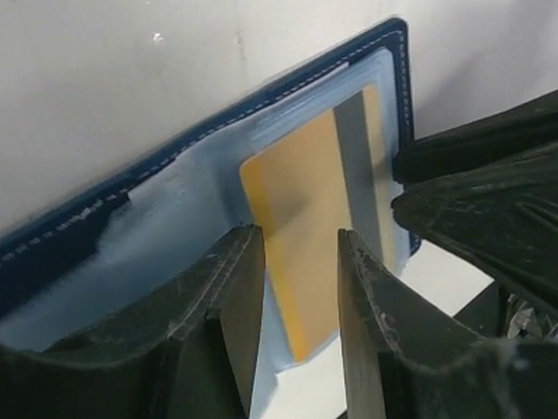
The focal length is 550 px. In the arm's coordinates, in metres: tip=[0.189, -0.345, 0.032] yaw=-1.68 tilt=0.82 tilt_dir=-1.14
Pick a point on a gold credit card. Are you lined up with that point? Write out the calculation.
Gold credit card: at (322, 180)
Going straight down, the gripper lands at: (260, 211)
Gap right in the image ≈ 0.023 m
Gap up in the image ≈ 0.002 m
Image right, in the arm's axes = (cos(yaw), sin(yaw)) = (cos(-1.68), sin(-1.68)) = (-0.109, -0.994)
Image up, in the arm's axes = (-sin(yaw), cos(yaw)) = (0.994, -0.109)
Move = gap right × image right + gap up × image up = 0.023 × (-0.109, -0.994) + 0.002 × (0.994, -0.109) = (-0.001, -0.023) m
Target = tip + move = (0.189, -0.345) + (-0.001, -0.023) = (0.188, -0.368) m
Distance to move = √((-0.001)² + (-0.023)²) = 0.023 m
Lined up (within 0.02 m)? 0.023 ≥ 0.02, so no
